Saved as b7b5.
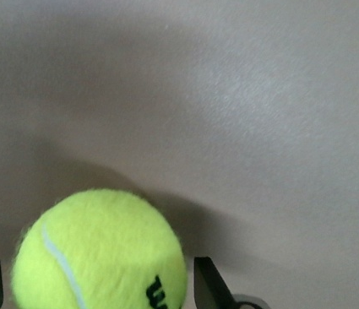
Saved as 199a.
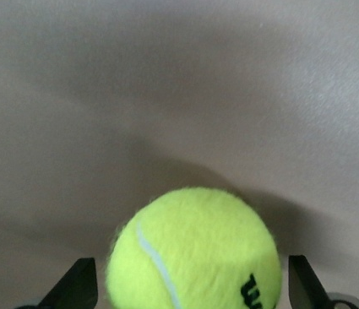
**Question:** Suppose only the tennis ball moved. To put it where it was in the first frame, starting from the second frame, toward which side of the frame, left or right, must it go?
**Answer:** Left

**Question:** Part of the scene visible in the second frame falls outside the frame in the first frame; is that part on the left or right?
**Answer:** Left

